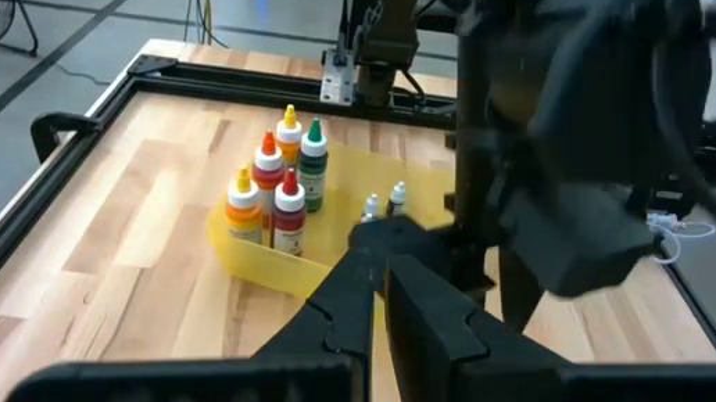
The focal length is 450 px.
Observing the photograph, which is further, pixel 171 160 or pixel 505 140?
pixel 171 160

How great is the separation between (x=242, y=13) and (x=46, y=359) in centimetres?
298.3

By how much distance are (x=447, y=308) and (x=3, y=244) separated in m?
0.500

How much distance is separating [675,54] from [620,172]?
0.044 m

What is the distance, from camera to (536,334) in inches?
18.04

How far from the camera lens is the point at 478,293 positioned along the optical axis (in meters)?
0.272

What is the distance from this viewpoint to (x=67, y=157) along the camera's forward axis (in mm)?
526

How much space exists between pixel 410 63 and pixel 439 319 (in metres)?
0.608

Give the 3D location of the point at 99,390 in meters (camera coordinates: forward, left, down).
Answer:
(0.035, 0.020, 0.015)

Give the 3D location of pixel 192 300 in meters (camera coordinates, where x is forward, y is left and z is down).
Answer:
(0.427, 0.159, 0.095)

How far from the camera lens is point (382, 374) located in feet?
1.321

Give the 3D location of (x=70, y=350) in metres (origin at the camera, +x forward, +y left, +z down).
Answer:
(0.373, 0.245, 0.127)

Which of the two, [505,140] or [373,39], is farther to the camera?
[373,39]

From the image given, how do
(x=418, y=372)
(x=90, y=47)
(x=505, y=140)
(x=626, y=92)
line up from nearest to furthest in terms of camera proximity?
(x=418, y=372)
(x=626, y=92)
(x=505, y=140)
(x=90, y=47)

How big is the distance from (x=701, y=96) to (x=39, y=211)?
56.0cm

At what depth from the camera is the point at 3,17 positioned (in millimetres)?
2170

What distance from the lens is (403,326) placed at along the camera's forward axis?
0.086 metres

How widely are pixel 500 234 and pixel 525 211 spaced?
25mm

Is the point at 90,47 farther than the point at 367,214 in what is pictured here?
Yes

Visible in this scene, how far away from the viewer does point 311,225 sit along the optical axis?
20.60 inches

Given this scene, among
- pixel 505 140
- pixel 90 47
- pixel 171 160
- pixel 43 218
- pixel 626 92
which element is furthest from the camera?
pixel 90 47

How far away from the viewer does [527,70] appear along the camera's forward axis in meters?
0.185

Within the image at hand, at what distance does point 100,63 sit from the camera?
2.296 meters
